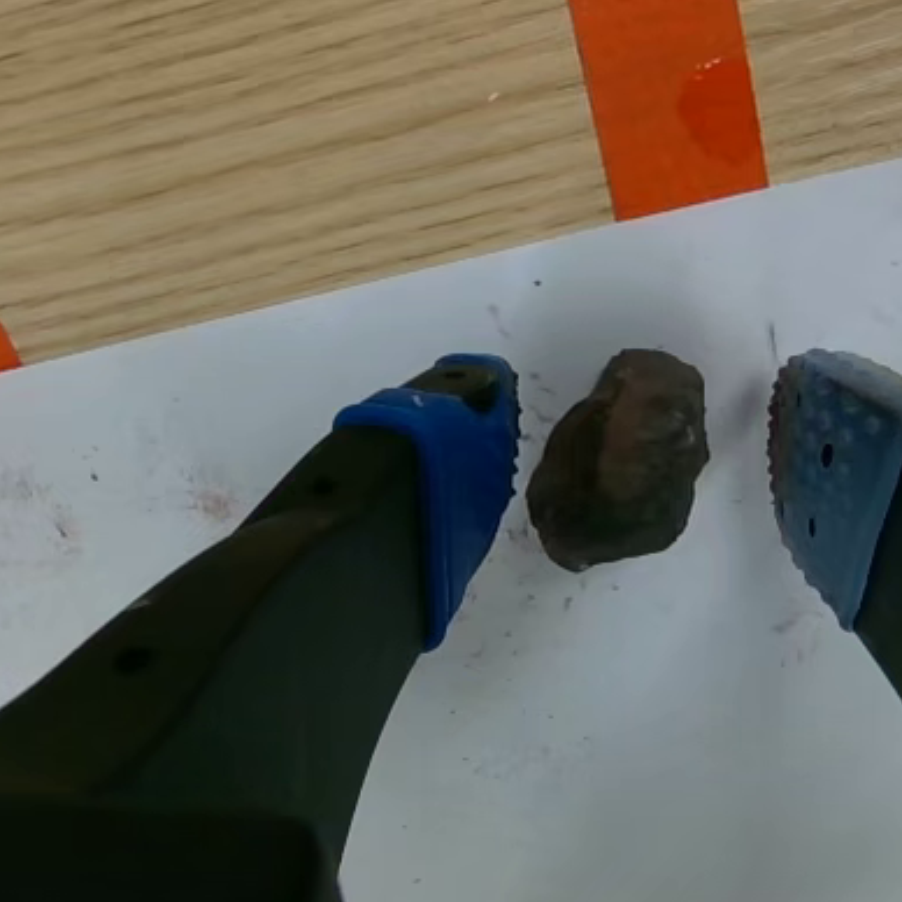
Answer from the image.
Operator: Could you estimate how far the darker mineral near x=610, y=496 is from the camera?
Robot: 116 millimetres
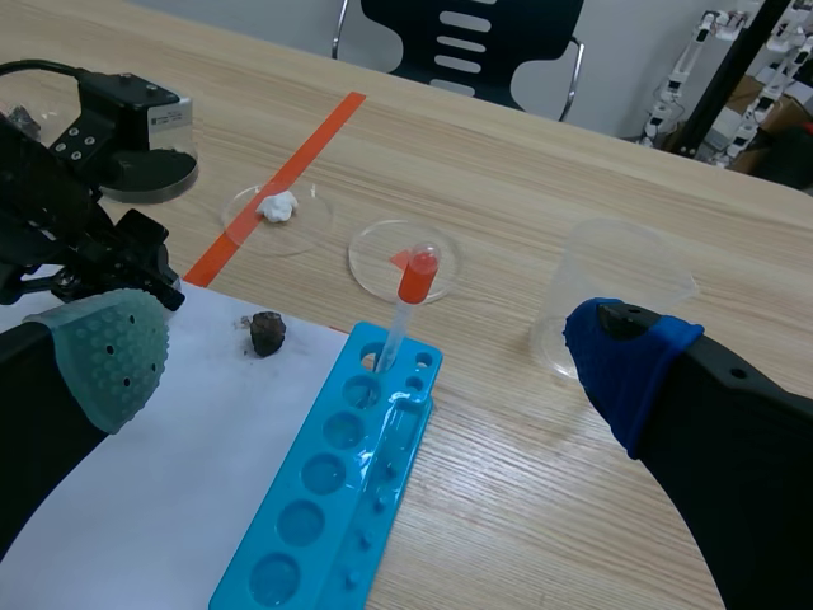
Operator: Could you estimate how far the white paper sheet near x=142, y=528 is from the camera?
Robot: 255 millimetres
